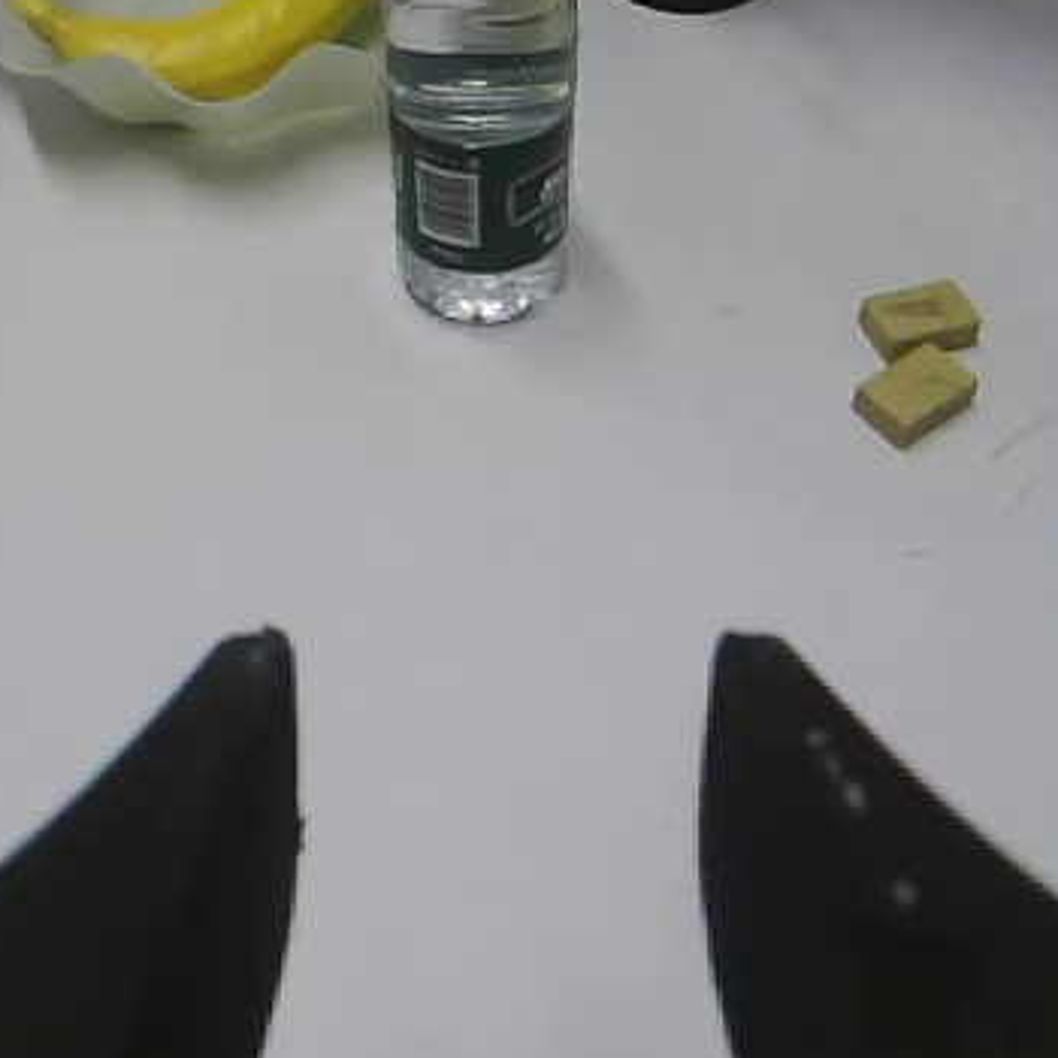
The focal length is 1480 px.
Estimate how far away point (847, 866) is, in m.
0.08
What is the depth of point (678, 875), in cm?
36.3
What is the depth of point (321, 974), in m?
0.35
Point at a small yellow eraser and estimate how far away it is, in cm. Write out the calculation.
Pixel: (923, 388)
Edges: (870, 423), (960, 367)
Span in the image = √((960 - 870)² + (423 - 367)²) = 106 px
Physical span ≈ 3.4 cm
Distance from the camera = focal length · physical span / span in the image = 1480 · 3.4 / 106 = 47.5 cm
